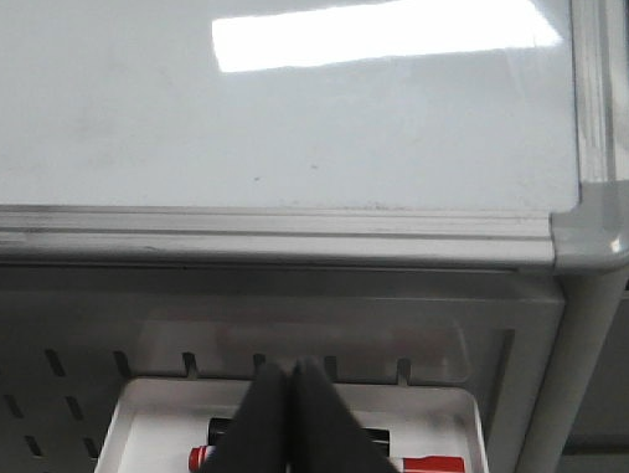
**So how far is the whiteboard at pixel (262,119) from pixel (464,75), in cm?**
approximately 8.0 centimeters

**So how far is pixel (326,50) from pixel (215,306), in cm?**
approximately 13.5 centimeters

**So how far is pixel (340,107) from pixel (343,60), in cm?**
approximately 2.0 centimeters

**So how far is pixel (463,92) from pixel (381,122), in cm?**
approximately 3.3 centimeters

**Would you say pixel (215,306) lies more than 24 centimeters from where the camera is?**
yes

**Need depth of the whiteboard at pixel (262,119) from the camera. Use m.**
approximately 0.239 meters

